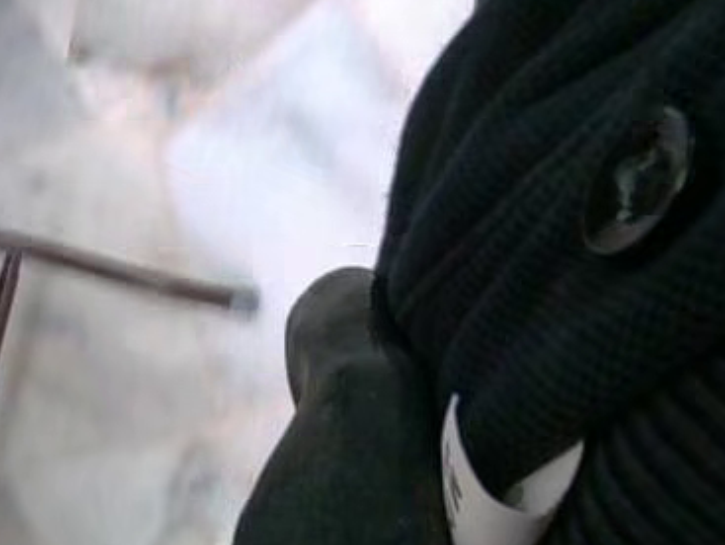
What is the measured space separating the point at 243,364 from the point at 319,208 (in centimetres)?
18.7

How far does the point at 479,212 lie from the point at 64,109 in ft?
3.002

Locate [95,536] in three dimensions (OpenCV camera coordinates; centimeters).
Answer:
(-31.7, 31.4, 95.1)

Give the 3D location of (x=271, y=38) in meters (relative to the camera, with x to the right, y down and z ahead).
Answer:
(-0.089, -0.229, 0.785)

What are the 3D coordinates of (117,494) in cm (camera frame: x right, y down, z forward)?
(-28.4, 25.8, 92.8)

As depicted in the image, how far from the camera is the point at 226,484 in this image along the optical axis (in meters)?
0.862

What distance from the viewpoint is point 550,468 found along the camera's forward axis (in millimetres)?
60

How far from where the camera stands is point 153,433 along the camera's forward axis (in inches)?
35.26

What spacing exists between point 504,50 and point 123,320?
86.4cm

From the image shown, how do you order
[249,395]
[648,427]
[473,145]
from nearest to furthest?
[648,427], [473,145], [249,395]

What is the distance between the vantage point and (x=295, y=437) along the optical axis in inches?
2.75

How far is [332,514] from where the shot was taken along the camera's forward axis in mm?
58

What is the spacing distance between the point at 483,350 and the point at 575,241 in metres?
0.012

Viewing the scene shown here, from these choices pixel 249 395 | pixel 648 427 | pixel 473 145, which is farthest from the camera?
pixel 249 395

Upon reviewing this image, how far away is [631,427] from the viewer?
2.23 inches

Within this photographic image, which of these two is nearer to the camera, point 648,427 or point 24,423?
point 648,427

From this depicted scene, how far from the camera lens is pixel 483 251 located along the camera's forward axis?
73mm

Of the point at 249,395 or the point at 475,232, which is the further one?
the point at 249,395

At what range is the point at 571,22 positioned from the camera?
0.077 metres

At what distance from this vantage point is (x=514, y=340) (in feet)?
0.210

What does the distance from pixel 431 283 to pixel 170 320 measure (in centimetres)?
82.1

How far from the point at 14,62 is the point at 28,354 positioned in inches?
13.53

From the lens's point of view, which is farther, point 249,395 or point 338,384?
point 249,395
